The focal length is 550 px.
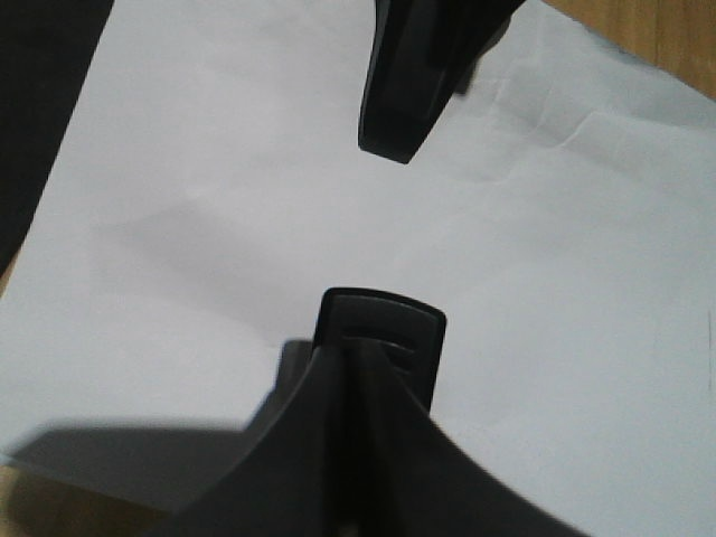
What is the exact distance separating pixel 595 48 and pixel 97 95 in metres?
0.252

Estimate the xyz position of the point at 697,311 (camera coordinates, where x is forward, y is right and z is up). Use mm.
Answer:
(243, 154, -28)

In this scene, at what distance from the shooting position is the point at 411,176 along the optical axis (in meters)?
0.253

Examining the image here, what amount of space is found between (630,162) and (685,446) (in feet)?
0.426

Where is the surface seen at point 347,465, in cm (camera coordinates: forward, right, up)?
(10.1, 0.1, -4.0)

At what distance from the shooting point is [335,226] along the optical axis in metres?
0.239

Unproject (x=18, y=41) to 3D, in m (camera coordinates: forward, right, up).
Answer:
(0.248, -0.142, 0.090)

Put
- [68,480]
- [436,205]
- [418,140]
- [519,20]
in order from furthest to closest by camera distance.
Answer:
[519,20] → [436,205] → [418,140] → [68,480]

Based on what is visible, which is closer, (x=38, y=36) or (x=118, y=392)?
(x=118, y=392)

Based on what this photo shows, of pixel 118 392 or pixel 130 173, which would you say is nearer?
pixel 118 392

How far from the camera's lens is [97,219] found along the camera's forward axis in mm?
226

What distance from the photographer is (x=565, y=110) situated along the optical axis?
280 mm

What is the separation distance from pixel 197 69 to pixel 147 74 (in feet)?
0.073

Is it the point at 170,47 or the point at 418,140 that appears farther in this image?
the point at 170,47

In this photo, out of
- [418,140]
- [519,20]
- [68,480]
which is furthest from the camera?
[519,20]

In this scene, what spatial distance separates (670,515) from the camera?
20.8 cm

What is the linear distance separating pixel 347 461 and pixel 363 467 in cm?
1.5

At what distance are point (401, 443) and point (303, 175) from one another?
180 mm

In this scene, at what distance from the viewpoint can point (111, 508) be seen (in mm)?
189

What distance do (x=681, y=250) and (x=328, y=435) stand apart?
0.234 meters

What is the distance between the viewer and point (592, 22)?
30.7 cm

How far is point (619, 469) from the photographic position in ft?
0.698

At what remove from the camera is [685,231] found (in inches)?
10.20
